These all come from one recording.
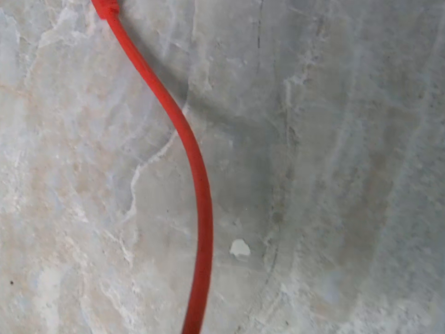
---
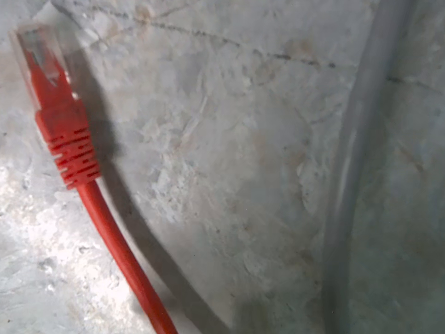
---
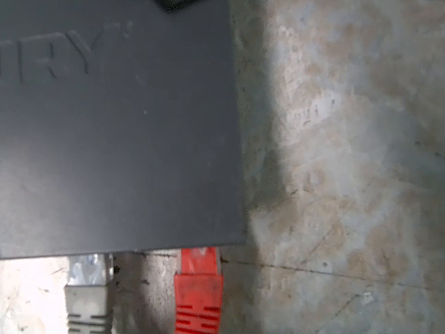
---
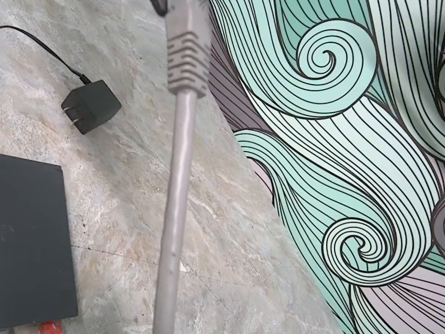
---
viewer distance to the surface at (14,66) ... 257 millimeters
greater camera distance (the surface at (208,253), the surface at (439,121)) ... The surface at (439,121)
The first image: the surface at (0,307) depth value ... 153 millimeters
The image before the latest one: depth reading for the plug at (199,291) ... 83 millimeters
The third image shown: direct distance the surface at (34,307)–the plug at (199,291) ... 62 millimeters
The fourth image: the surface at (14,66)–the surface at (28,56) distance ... 25 millimeters
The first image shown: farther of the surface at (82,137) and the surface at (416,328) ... The surface at (82,137)
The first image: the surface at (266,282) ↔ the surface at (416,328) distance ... 55 millimeters
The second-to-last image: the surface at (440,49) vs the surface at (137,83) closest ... The surface at (137,83)
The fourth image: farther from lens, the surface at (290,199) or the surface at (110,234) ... The surface at (290,199)
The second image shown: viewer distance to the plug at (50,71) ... 83 millimeters
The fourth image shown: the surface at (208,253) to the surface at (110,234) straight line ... 138 millimeters
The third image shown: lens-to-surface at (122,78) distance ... 81 millimeters
